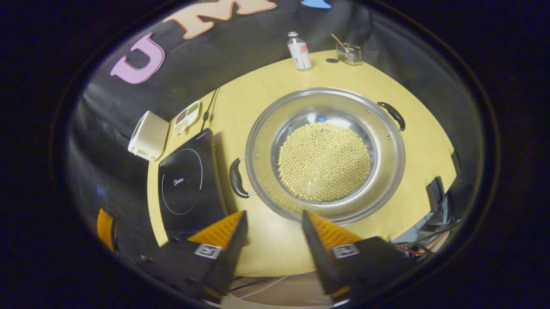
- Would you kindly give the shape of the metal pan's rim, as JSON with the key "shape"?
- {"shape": "round"}
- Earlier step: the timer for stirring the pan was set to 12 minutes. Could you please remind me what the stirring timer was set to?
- 12 minutes.
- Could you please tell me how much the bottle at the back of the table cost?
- I'm sorry, but the photo can't tell me what the bottle cost.
- what depth is the pot at pixel (325, 154) at
Report lengths in inches.
- 10.5 inches.
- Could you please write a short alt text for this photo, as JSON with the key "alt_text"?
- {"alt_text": "Fisheye view of a two-jaw gripper facing a metal pan of small pale round pieces on a light wooden table."}
